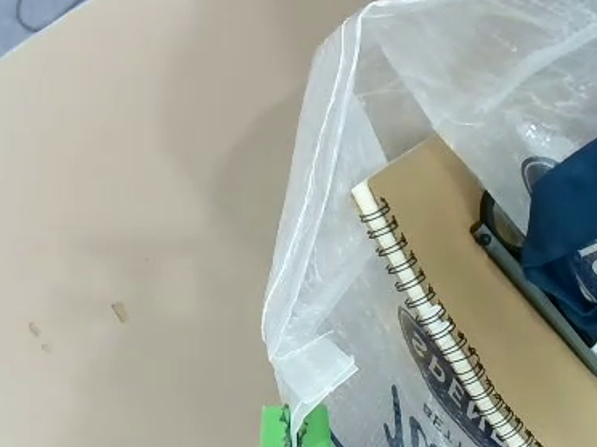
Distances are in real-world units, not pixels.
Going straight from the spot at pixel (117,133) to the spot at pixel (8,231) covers 9.5 centimetres.
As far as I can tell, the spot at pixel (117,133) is 34.9 centimetres from the camera.
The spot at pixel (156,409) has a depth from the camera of 33.9 centimetres.
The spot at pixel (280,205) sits 35.0 centimetres from the camera.
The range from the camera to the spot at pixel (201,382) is 34.2 centimetres.
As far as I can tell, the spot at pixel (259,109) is 35.3 centimetres from the camera.
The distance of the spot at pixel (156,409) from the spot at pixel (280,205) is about 14.7 centimetres.
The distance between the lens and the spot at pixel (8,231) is 34.3 centimetres.
